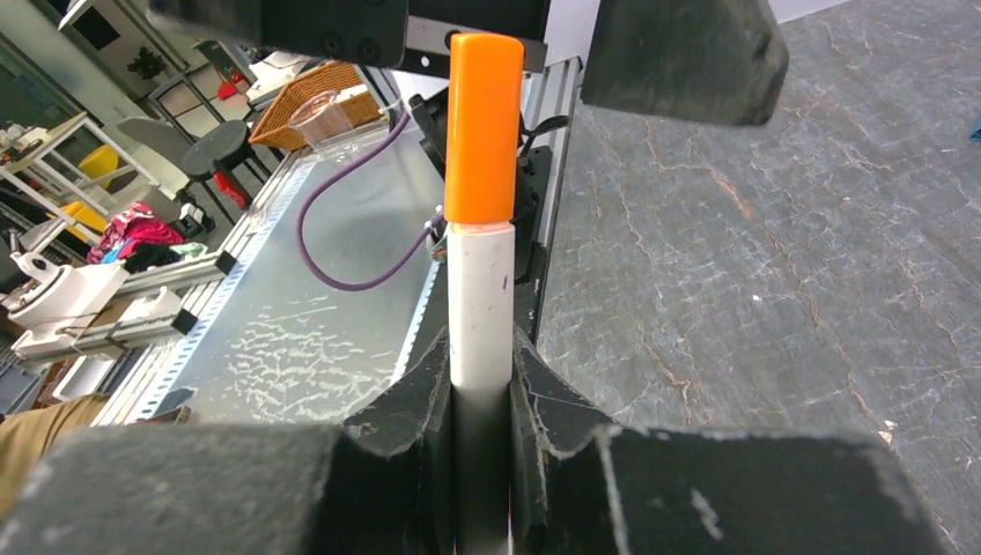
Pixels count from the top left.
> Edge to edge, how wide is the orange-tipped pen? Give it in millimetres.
About 12 millimetres.
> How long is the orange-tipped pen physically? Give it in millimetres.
About 30 millimetres.
